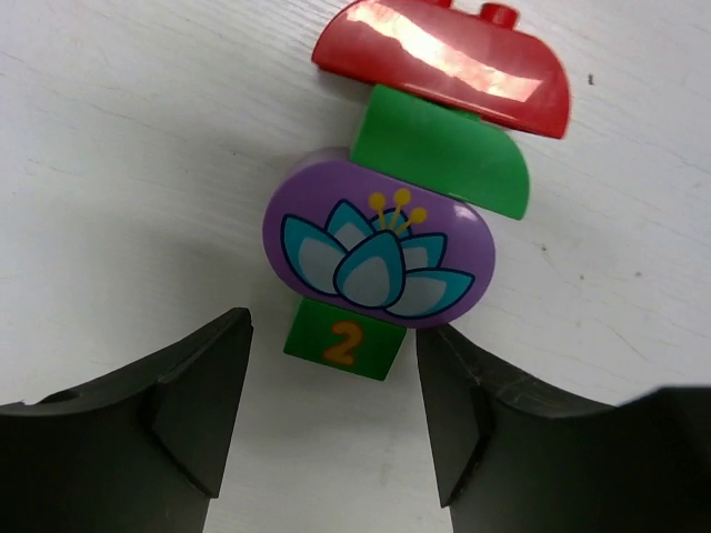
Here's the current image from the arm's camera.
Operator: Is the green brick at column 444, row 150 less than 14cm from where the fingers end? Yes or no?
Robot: yes
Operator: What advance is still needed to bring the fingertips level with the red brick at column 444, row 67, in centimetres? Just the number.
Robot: 2.4
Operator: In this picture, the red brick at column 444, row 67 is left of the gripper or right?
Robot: right
